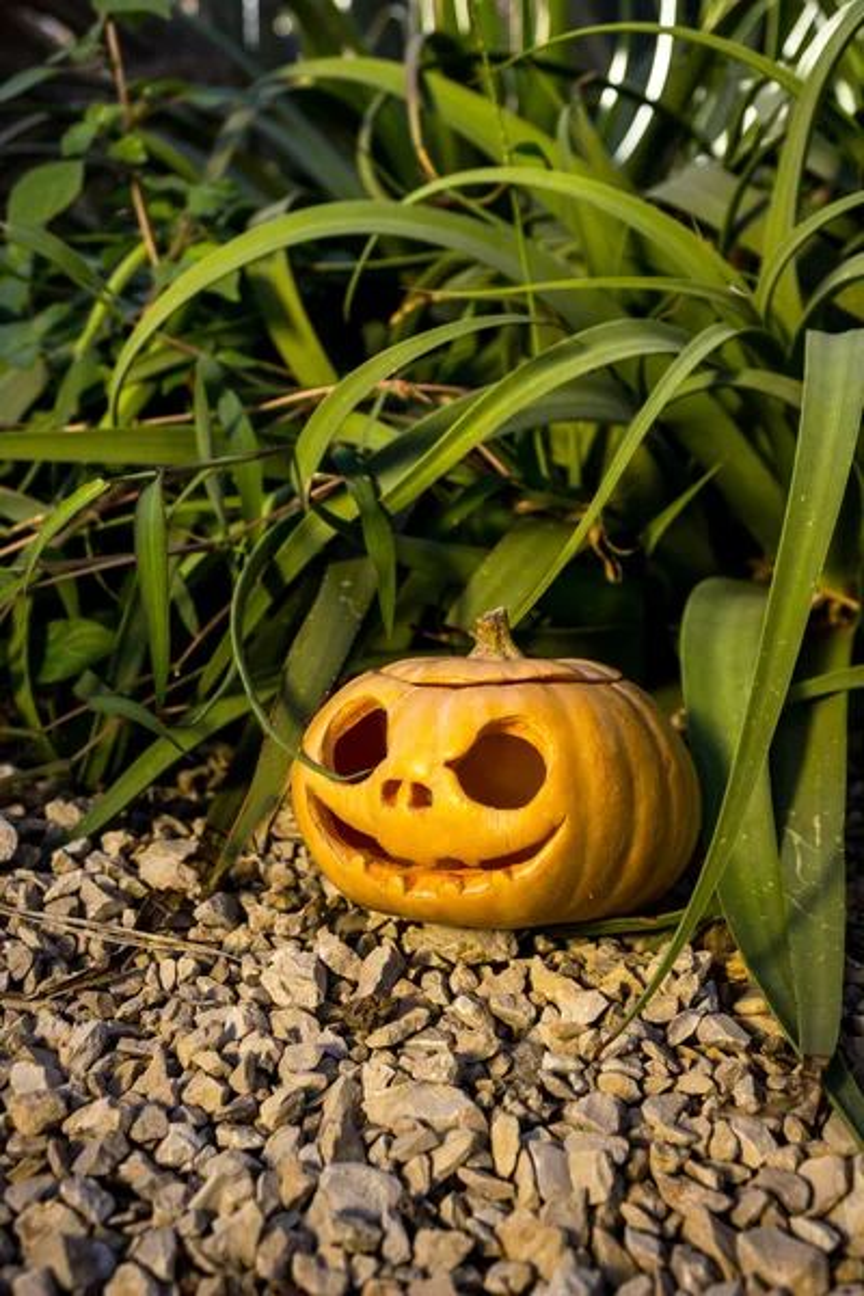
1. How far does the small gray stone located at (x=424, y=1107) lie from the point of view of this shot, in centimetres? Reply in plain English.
Measured from the camera, the small gray stone located at (x=424, y=1107) is 72.9 cm away.
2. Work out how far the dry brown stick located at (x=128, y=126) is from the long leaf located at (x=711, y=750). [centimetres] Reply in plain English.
The estimated distance from the long leaf located at (x=711, y=750) to the dry brown stick located at (x=128, y=126) is 48.8 cm.
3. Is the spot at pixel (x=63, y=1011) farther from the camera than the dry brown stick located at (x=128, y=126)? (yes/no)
No
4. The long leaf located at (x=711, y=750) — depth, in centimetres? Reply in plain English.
The camera is separated from the long leaf located at (x=711, y=750) by 85.1 cm.
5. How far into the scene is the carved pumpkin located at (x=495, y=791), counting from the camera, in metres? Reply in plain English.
From the viewpoint of this photo, the carved pumpkin located at (x=495, y=791) is 0.861 m away.
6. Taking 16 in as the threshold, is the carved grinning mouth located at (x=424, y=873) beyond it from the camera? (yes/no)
Yes
